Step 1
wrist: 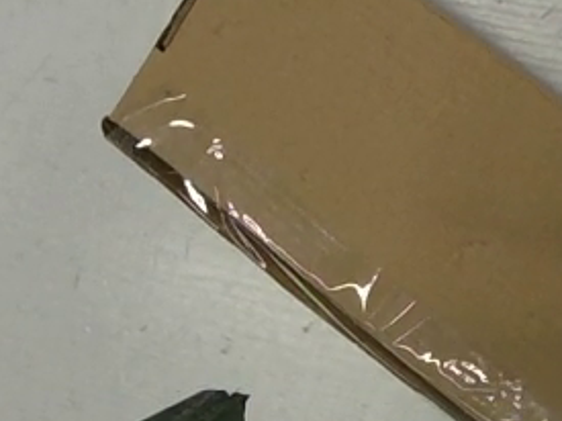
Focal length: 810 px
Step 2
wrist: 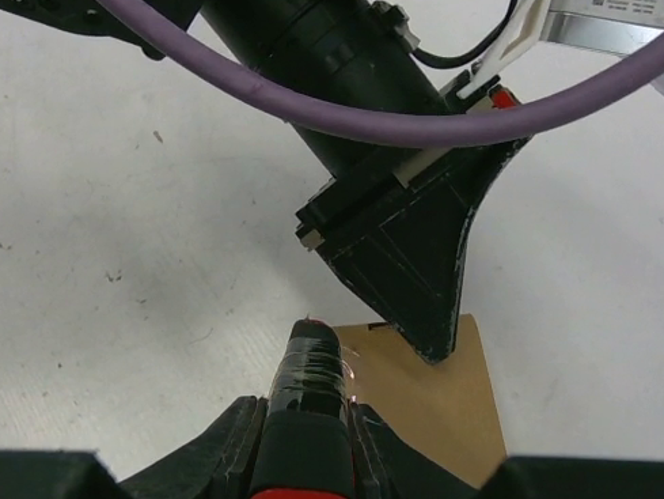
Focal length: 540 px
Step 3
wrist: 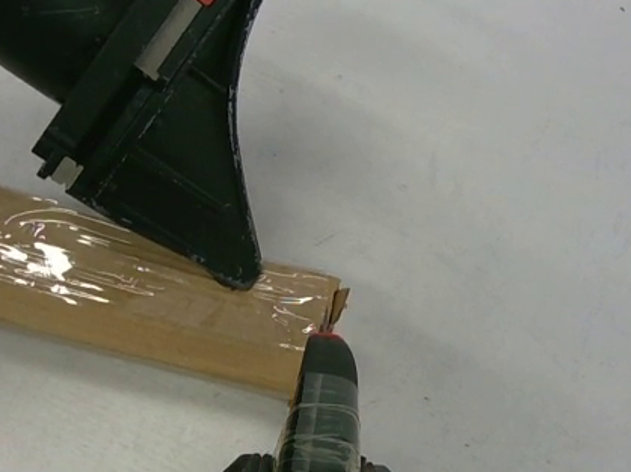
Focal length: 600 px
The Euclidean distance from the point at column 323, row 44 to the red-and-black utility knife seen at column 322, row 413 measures 30.1 cm.
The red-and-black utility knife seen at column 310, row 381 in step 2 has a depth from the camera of 12.6 cm.
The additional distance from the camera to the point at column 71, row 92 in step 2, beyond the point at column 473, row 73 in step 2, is 20.3 cm.
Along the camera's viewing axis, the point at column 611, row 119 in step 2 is 43.1 cm out.
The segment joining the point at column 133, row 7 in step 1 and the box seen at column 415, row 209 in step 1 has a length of 14.8 cm.
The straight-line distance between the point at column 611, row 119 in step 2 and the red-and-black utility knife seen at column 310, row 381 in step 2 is 40.1 cm.
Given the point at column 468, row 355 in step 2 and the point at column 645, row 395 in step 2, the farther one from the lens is the point at column 645, row 395 in step 2.
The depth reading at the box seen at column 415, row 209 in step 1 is 24.1 cm.
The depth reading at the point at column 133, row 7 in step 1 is 32.0 cm.
